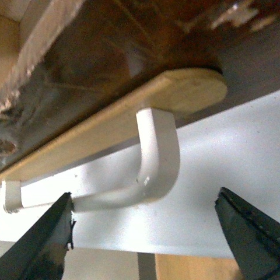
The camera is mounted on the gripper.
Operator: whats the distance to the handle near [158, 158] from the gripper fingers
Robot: 3.5 cm.
